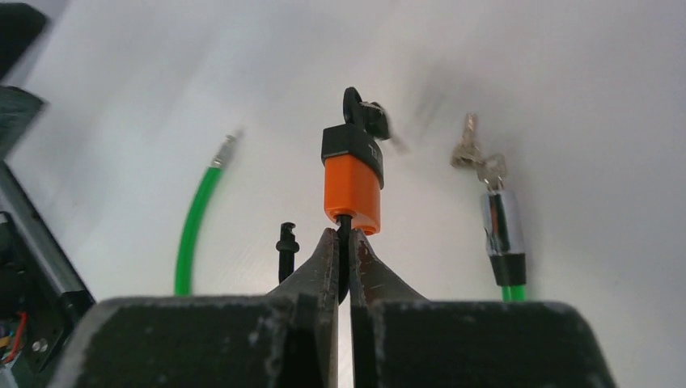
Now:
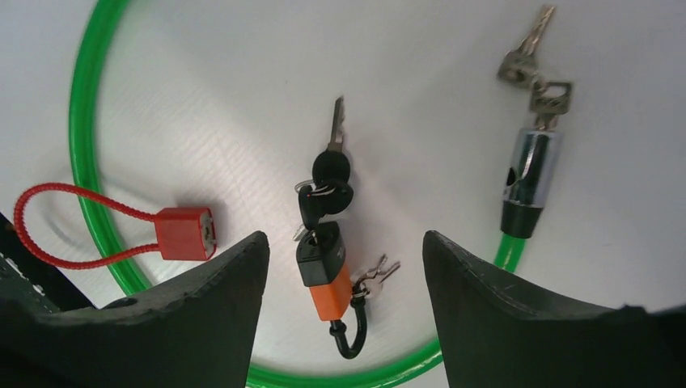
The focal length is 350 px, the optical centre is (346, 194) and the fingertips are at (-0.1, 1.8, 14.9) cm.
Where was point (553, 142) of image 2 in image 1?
[506, 198]
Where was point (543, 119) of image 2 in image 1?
[491, 182]
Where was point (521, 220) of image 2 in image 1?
[507, 269]
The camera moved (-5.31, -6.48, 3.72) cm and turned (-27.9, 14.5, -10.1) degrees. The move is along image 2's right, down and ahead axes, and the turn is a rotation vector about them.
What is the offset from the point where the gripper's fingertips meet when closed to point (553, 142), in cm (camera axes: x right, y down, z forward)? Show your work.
In image 1: (506, 198)
Lens distortion: small
Without the rotation = (506, 198) rotated by (27.9, -14.5, 10.1) degrees = (430, 44)
Parallax in x = 430 - 553 = -123 px
Pixels from centre = 430 - 346 = 84 px
Depth = (focal length * move right - pixels from centre * move ahead) / parallax = (350 * (-5.31) - 84 * 3.72) / (-123) = (-1858.5 - 312.48) / (-123) = -2170.98 / (-123) = 17.7 cm
Right of the camera ~ 10.7 cm
Down from the camera ~ -2.6 cm
Offset = (right, down, depth) - fingertips = (10.7, -2.6, 17.7) - (-0.1, 1.8, 14.9) = (10.8, -4.4, 2.8) cm
Between the fingers? no
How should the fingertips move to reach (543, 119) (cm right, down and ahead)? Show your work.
In image 1: (491, 182)
Lens distortion: small
Without the rotation = (491, 182) rotated by (27.9, -14.5, 10.1) degrees = (421, 23)
Parallax in x = 421 - 543 = -122 px
Pixels from centre = 421 - 346 = 75 px
Depth = (focal length * move right - pixels from centre * move ahead) / parallax = (350 * (-5.31) - 75 * 3.72) / (-122) = (-1858.5 - 279) / (-122) = -2137.5 / (-122) = 17.5 cm
Right of the camera ~ 10.0 cm
Down from the camera ~ -3.8 cm
Offset = (right, down, depth) - fingertips = (10.0, -3.8, 17.5) - (-0.1, 1.8, 14.9) = (10.1, -5.6, 2.6) cm
Between the fingers? no
